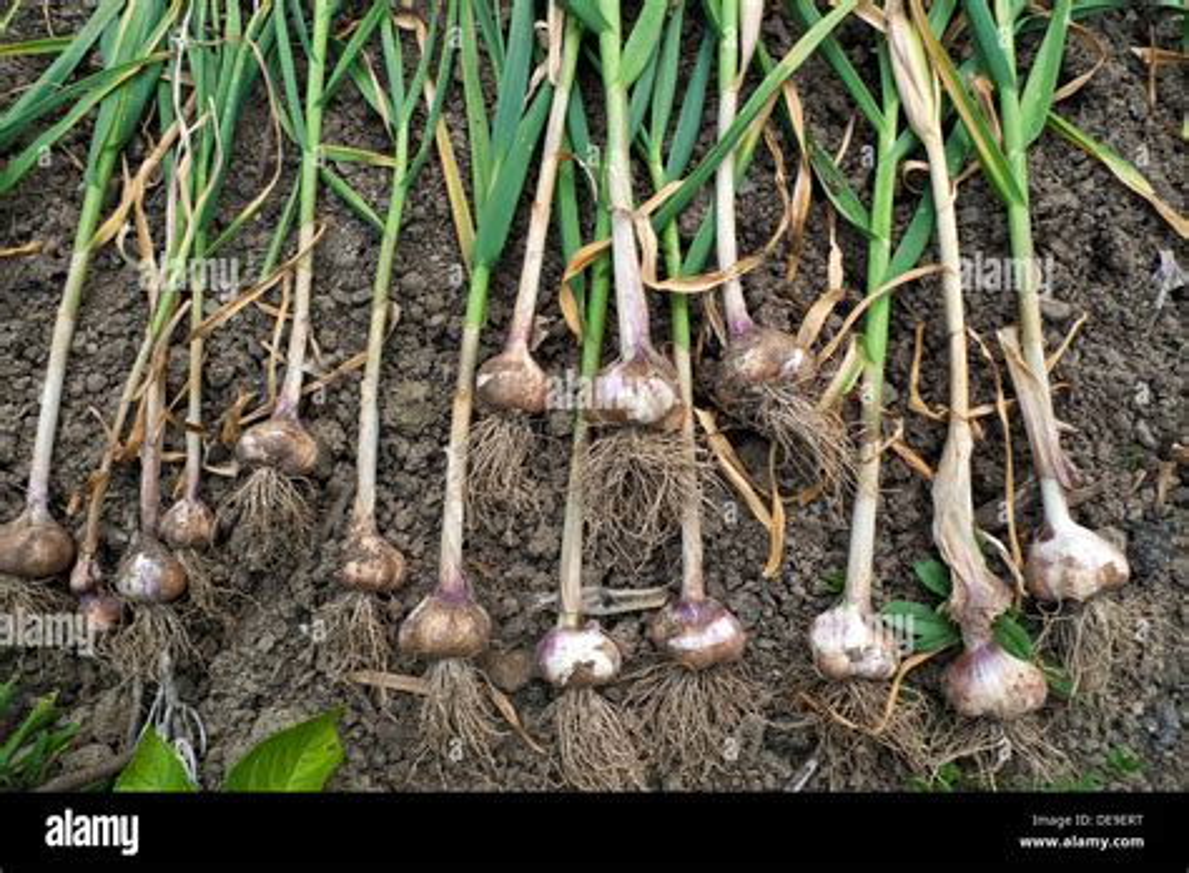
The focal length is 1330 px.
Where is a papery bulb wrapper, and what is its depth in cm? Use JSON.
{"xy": [994, 683], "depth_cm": 68.2}
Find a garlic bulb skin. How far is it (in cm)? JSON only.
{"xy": [1072, 563], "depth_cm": 69.2}
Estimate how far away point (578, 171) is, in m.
0.773
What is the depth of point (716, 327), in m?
0.738
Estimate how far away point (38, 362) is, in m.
0.802
